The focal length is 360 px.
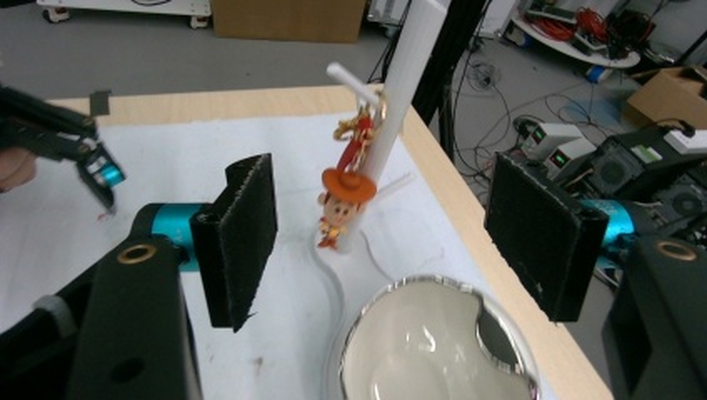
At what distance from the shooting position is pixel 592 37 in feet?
7.907

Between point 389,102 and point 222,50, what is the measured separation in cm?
172.2

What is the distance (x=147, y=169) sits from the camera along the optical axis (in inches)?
15.43

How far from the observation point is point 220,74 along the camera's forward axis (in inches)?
62.49

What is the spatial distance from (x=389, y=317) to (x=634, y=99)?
2551 millimetres

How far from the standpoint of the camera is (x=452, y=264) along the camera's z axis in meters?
0.397

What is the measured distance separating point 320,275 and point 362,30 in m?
2.077

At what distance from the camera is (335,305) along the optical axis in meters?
0.340

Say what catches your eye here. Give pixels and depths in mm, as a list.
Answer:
- post [401,92]: 221 mm
- bowl [434,350]: 296 mm

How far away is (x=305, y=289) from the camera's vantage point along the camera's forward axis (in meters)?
0.344

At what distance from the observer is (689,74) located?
2100 mm

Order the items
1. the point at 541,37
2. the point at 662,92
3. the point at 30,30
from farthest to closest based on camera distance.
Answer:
the point at 541,37 > the point at 662,92 > the point at 30,30

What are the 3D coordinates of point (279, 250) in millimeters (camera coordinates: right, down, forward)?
(-74, 51, 363)

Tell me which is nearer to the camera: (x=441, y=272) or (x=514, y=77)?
(x=441, y=272)

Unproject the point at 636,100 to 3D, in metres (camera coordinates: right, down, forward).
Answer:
(1.659, -0.579, 2.107)

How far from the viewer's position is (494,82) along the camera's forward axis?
2163mm

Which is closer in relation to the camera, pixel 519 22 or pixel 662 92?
pixel 662 92

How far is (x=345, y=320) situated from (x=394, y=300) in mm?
68
